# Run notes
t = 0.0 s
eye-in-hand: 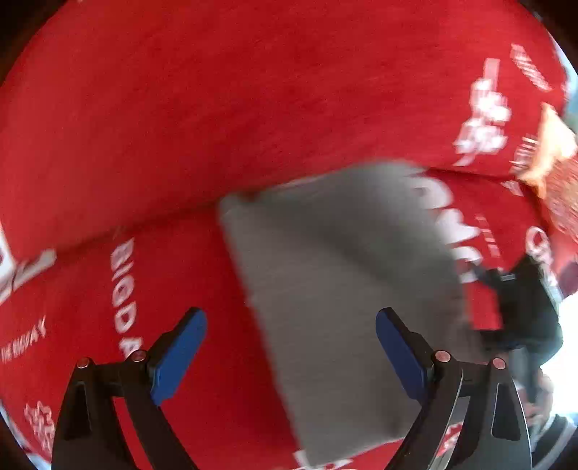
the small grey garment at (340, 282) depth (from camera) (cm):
22.8
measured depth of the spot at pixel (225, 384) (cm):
18.4
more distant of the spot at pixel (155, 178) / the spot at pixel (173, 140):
spot at pixel (155, 178)
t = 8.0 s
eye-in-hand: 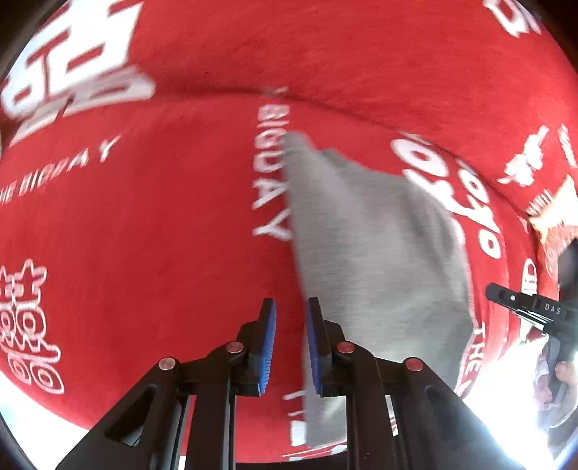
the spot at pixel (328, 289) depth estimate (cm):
16.3
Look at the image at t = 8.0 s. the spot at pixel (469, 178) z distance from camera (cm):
37.1
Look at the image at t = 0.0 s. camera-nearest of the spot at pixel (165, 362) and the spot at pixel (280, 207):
spot at pixel (165, 362)
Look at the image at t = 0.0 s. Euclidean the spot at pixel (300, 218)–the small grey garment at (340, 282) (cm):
8.6
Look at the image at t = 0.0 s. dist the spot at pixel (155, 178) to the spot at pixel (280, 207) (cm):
14.5
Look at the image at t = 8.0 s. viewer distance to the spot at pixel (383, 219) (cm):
20.0
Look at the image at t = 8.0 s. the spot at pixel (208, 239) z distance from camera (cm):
21.0
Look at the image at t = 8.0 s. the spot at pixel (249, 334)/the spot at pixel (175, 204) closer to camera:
spot at pixel (249, 334)
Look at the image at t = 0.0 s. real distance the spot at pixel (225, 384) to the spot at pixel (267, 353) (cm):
5.5
